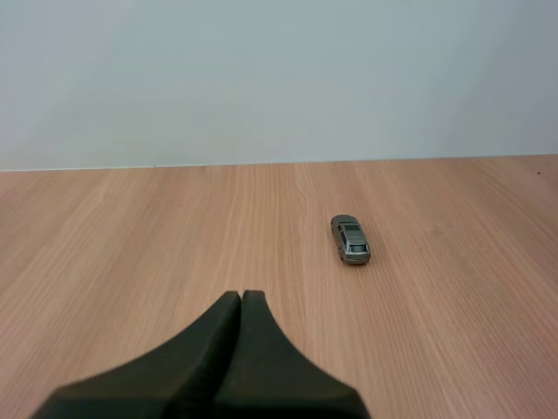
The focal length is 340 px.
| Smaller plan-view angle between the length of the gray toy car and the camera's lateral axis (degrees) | 83 |
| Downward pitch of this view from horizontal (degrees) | 35 |
